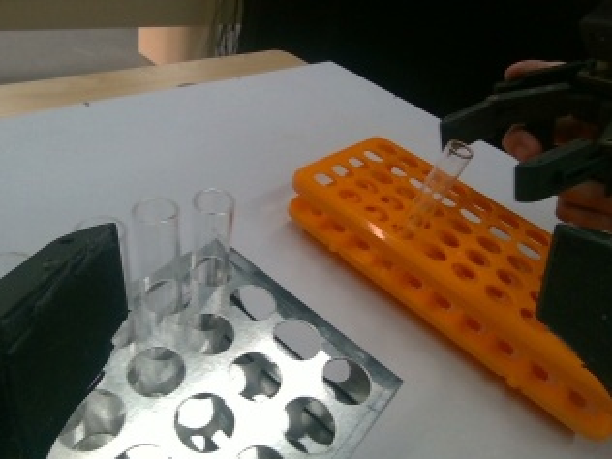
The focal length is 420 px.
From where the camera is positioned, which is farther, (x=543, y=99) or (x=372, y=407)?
(x=543, y=99)

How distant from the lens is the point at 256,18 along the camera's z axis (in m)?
1.43

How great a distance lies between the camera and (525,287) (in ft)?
0.88

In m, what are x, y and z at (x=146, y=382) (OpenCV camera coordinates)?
(-0.052, 0.050, 0.134)

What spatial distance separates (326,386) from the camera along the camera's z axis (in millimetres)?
156

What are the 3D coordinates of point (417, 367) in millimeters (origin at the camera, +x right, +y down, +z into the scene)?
(68, 84, 260)

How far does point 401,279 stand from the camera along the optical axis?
28.6 centimetres

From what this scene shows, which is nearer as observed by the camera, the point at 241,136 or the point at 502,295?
the point at 502,295

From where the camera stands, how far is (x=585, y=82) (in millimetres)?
268

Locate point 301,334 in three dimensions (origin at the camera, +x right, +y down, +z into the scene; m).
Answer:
(-0.003, 0.064, 0.256)

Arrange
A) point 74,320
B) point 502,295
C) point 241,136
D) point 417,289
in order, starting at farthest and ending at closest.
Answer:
point 241,136 → point 417,289 → point 502,295 → point 74,320

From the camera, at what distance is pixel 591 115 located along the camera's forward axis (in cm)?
27.0

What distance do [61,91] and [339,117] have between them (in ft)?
1.02

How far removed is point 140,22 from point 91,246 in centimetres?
181.0

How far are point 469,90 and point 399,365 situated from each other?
3.459ft

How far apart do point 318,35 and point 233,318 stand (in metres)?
1.44

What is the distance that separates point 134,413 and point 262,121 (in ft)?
1.23

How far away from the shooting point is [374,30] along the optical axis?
4.184 ft

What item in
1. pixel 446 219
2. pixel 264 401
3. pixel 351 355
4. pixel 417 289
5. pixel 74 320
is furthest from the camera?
pixel 446 219

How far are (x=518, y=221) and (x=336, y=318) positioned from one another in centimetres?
16.4

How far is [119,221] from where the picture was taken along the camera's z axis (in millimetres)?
281

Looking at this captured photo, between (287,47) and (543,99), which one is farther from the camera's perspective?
(287,47)

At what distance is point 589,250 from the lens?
80 mm
